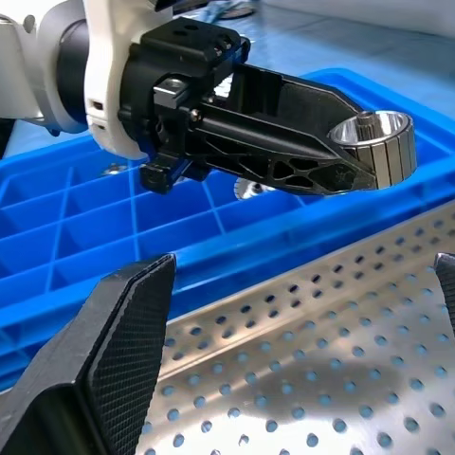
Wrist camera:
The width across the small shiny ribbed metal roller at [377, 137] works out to 0.032 meters.
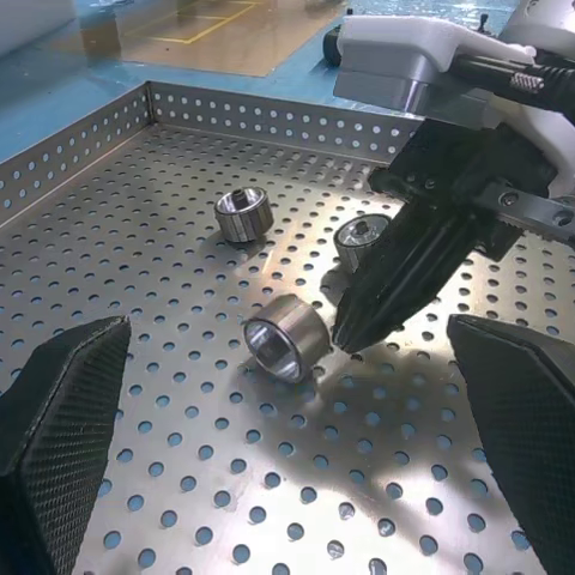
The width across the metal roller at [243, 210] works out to 0.033 meters.
